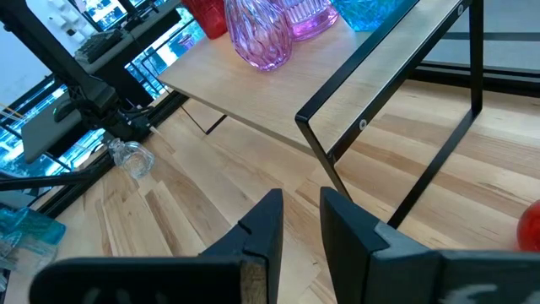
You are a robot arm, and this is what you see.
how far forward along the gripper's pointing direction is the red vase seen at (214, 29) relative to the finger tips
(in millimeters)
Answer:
390 mm
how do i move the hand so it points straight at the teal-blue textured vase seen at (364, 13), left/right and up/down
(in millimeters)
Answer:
right by 64 mm / up by 84 mm
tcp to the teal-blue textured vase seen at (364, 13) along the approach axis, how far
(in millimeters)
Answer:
159 mm
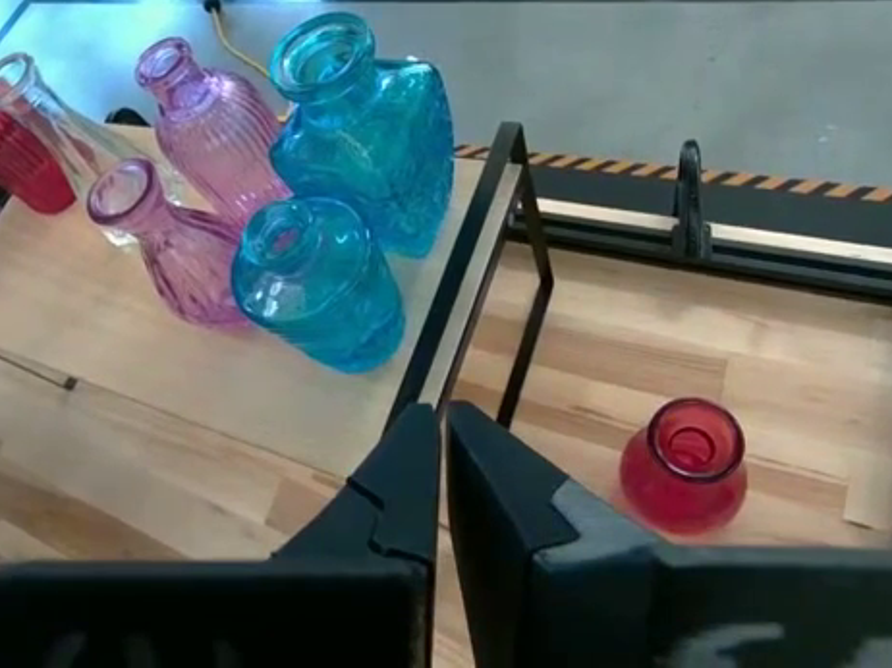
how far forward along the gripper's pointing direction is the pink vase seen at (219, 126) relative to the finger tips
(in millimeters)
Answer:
232 mm
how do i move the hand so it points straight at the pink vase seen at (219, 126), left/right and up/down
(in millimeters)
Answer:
left by 92 mm / up by 37 mm
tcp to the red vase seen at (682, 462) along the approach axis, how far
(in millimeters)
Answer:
179 mm
